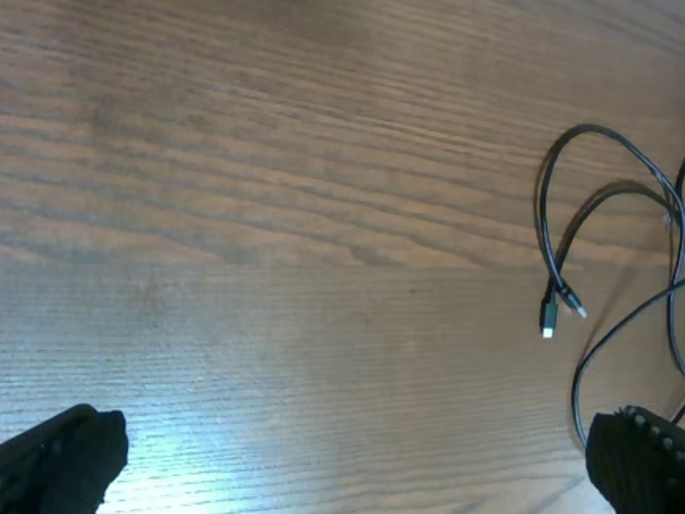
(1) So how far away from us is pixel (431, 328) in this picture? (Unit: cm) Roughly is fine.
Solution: It's 36 centimetres away.
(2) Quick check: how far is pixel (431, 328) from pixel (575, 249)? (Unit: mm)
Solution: Around 146 millimetres, point to point.
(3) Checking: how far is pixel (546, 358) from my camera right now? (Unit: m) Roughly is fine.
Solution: The camera is 0.41 metres from pixel (546, 358).
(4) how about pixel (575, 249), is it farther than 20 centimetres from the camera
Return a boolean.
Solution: True
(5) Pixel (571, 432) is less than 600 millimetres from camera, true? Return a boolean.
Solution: True
